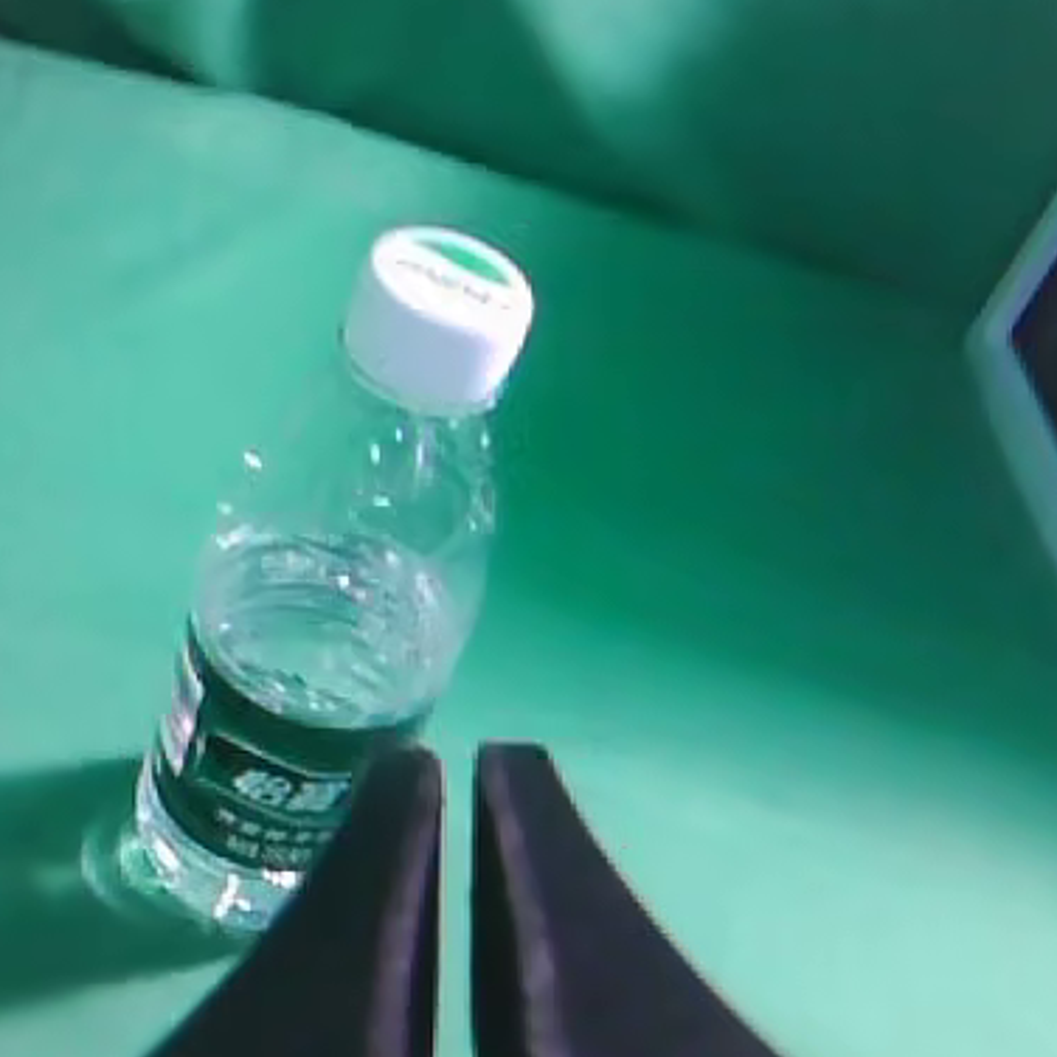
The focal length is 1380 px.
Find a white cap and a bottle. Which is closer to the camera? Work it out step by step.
White cap: at (445, 307), depth: about 23.6 cm
Bottle: at (349, 546), depth: about 27.6 cm
Comparison: 23.6 < 27.6
Closer to the camera: white cap
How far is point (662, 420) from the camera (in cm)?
58.6
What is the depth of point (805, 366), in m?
0.659
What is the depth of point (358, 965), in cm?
8.1
